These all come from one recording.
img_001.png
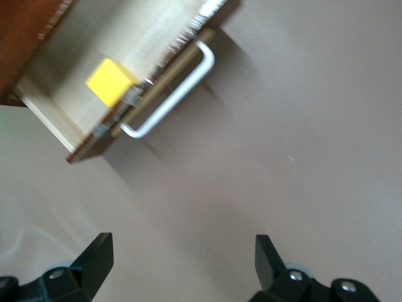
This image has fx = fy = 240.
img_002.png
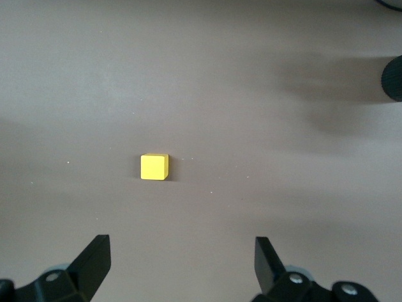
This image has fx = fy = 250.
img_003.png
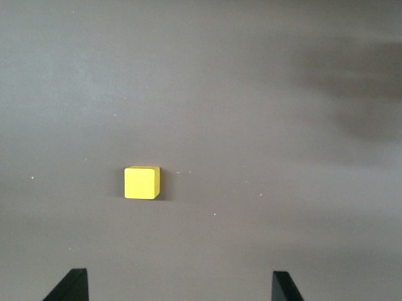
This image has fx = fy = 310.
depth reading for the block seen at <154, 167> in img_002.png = 50.1 cm
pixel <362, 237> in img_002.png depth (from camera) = 55.6 cm
